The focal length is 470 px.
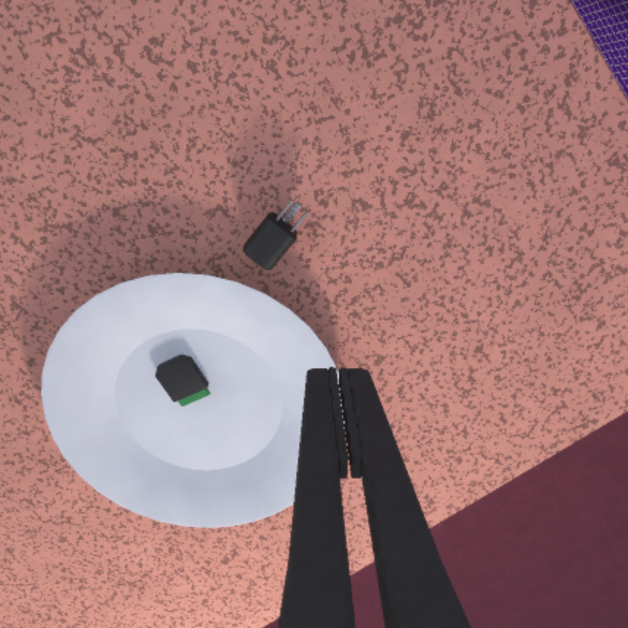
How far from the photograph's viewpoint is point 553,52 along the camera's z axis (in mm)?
301

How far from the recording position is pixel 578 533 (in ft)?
5.190

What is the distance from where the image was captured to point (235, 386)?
0.392m

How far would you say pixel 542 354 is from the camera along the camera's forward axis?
38.9 cm

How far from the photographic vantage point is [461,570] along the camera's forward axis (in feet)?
5.396

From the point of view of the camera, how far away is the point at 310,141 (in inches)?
12.57

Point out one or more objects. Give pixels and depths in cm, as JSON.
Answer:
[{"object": "plate", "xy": [163, 439], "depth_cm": 41.3}, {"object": "plug", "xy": [273, 236], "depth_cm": 31.9}]

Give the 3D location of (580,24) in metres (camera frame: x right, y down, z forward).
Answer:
(0.164, -0.179, 0.295)

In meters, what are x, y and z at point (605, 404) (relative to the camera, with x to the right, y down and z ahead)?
(0.246, 0.076, 0.410)

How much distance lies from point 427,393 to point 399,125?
0.215 m

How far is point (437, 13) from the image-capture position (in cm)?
29.1

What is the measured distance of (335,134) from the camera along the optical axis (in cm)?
31.8
